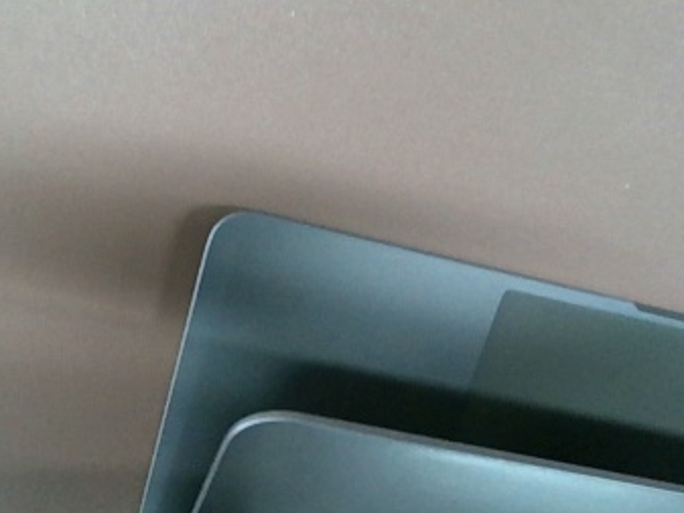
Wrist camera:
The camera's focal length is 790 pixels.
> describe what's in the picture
A close-up of the corner of a partly open grey metal laptop resting on a plain brownish surface.
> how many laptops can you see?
There is one laptop.
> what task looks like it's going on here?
Possibly opening or closing a laptop
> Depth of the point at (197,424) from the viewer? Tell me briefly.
21.3 centimeters, roughly.
